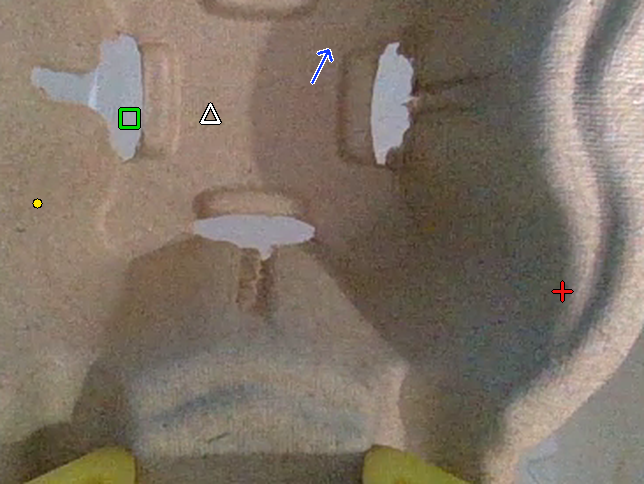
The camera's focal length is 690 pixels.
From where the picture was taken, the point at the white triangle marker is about 117 millimeters away.
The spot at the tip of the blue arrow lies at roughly 117 millimeters from the camera.
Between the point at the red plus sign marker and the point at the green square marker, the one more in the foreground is the point at the red plus sign marker.
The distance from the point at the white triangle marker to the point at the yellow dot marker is 35 millimeters.
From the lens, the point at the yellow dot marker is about 97 millimeters away.
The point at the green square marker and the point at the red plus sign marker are 73 millimeters apart.
